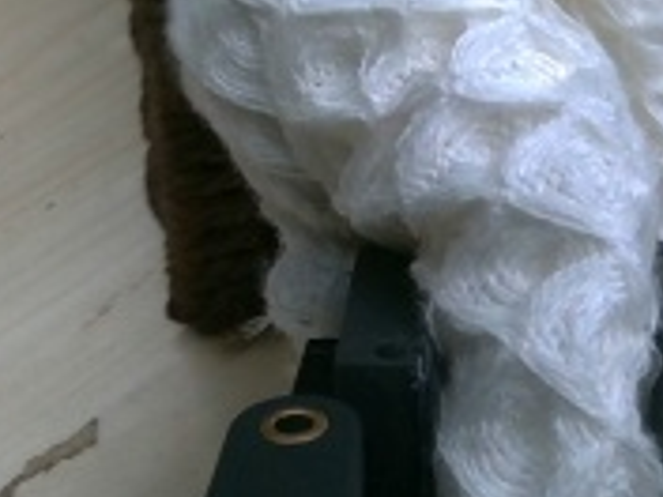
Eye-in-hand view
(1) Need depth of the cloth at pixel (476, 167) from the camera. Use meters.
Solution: 0.074 meters, roughly.
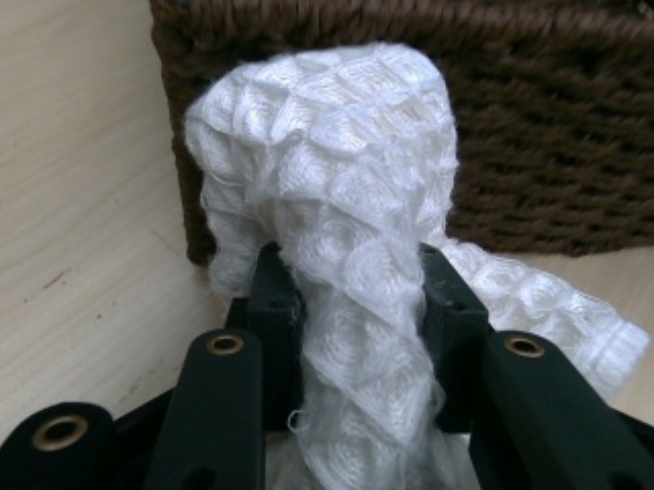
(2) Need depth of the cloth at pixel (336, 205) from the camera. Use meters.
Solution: 0.077 meters, roughly.
